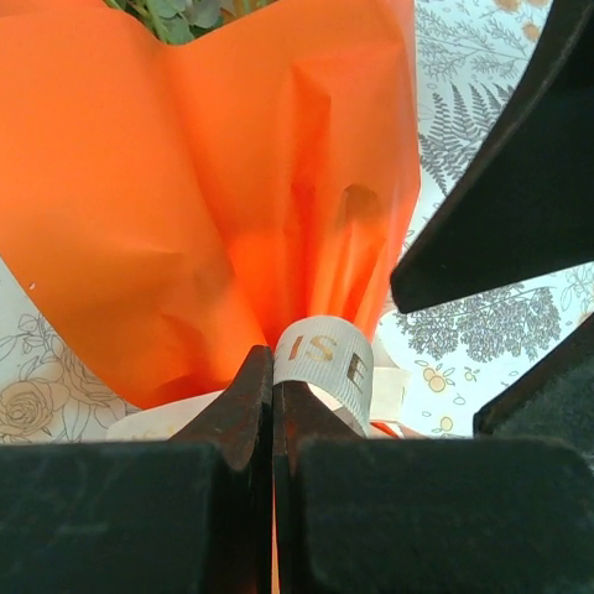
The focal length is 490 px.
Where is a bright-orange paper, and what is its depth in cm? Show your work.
Position in the image: (189, 198)
Endpoints: (148, 31), (148, 406)
Size in the image = 406 − 31 = 375 px
True size ≈ 15.8 cm
Depth = focal length × true size ÷ size in the image = 490 × 15.8 ÷ 375 = 20.6 cm
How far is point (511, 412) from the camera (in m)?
0.084
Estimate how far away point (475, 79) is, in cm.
39.2
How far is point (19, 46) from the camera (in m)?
0.156
